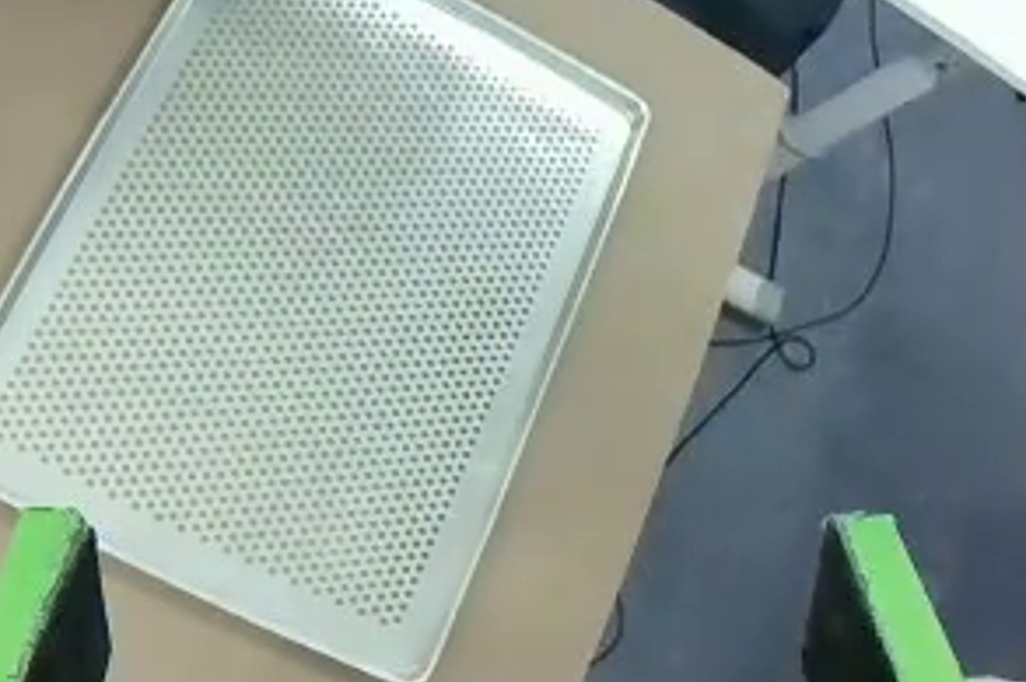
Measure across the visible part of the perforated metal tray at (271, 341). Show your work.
Real span ≈ 30.6 cm
Edge pixels: (77, 164), (539, 400)
Span in the image = √((539 − 77)² + (400 − 164)²) = 519 px
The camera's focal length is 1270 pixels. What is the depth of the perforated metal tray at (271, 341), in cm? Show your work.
Distance from the camera = focal length × real span ÷ span in the image = 1270 × 30.6 ÷ 519 = 74.9 cm
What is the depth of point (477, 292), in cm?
76.9
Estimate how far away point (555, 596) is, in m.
0.732
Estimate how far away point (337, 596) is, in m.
0.687
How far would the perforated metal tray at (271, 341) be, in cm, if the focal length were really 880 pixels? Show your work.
Distance from the camera = focal length × real span ÷ span in the image = 880 × 30.6 ÷ 519 = 51.9 cm
